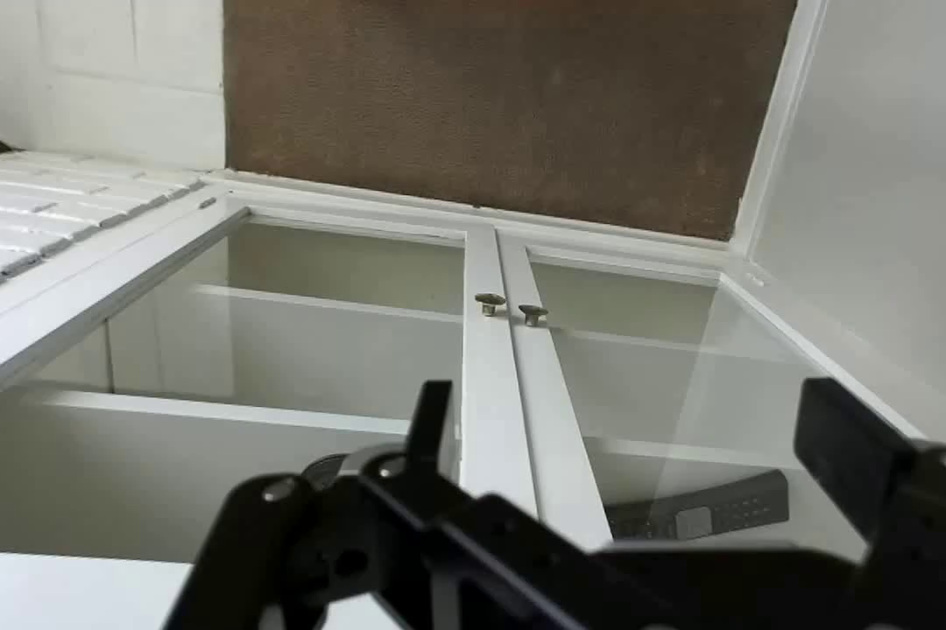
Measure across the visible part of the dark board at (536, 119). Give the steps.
Actual span ≈ 73.3 cm
Edge pixels: (227, 119), (761, 119)
Apparent span = 761 - 227 = 534 px
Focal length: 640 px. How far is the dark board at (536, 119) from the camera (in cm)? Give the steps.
Depth = focal length × actual span / apparent span = 640 × 73.3 / 534 = 87.9 cm
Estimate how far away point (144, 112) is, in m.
0.89
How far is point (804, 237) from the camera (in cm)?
76.9
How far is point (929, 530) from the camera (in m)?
0.09
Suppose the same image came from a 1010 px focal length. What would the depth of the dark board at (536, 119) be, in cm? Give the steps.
Depth = focal length × actual span / apparent span = 1010 × 73.3 / 534 = 138.6 cm
